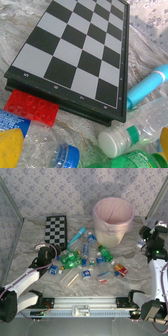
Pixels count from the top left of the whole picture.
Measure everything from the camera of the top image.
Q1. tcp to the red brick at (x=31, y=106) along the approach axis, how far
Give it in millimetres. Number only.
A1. 78

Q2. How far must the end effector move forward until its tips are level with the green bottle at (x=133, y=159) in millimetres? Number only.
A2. 53

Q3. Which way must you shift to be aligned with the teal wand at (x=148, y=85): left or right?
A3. right

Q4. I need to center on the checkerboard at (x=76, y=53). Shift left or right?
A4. left

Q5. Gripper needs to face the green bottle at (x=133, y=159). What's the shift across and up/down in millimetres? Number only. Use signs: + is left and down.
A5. [-57, 98]

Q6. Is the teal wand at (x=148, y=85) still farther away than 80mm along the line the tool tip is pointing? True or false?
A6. True

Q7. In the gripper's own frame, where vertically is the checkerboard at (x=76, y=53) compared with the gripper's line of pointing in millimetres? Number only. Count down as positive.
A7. -21

